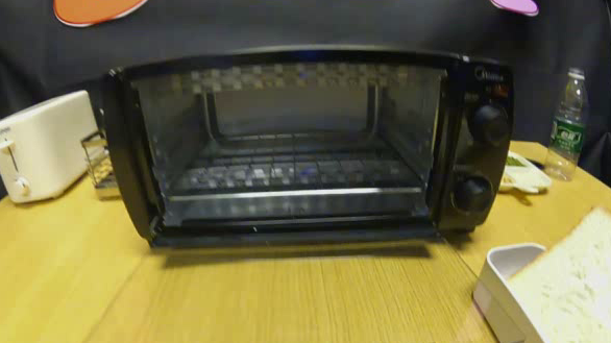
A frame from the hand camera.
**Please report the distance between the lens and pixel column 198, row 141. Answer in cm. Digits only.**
37

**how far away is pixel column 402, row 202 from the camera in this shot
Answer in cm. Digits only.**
28

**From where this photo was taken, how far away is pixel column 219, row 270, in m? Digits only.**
0.26

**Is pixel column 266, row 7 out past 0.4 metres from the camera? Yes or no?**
yes

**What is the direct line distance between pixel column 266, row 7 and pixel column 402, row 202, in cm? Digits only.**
49

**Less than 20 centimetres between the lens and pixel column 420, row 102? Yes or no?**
no

